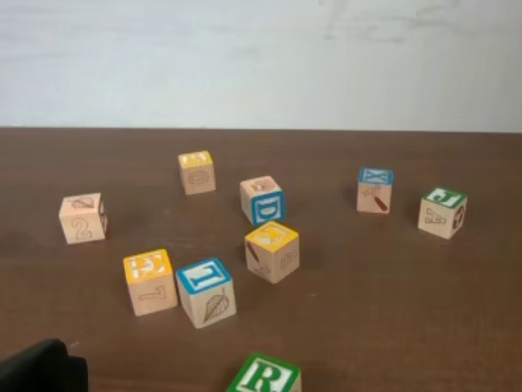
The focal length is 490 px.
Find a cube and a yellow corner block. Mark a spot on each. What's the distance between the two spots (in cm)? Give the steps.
Cube: at (205, 283), depth ≈ 32.8 cm
Yellow corner block: at (144, 266), depth ≈ 34.2 cm
Difference across the image ≈ 4.6 cm
Depth difference = 34.2 - 32.8 = 1.4 cm
Distance = sqrt(difference across the image^2 + depth difference^2) = sqrt(4.6^2 + 1.4^2) = 4.8 cm
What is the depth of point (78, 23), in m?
0.57
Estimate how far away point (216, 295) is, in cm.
32.8
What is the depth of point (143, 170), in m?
0.53
